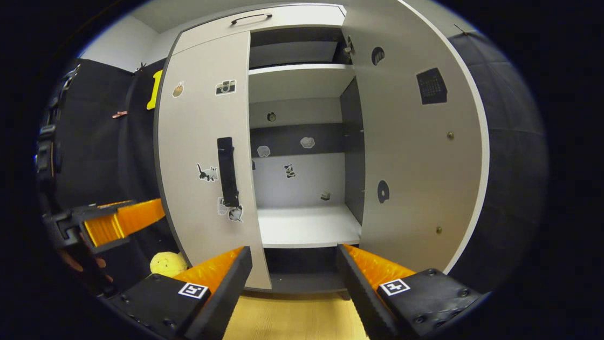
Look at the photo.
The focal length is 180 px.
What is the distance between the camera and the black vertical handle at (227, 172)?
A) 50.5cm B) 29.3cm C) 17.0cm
B) 29.3cm
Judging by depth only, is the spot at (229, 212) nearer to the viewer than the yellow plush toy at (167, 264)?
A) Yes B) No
A) Yes
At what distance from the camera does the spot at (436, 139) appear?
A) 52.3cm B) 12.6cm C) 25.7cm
B) 12.6cm
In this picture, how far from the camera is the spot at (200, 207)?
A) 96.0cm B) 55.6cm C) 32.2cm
C) 32.2cm
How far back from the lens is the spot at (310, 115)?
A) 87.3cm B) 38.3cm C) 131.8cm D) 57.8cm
D) 57.8cm
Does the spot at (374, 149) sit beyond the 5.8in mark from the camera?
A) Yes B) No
A) Yes
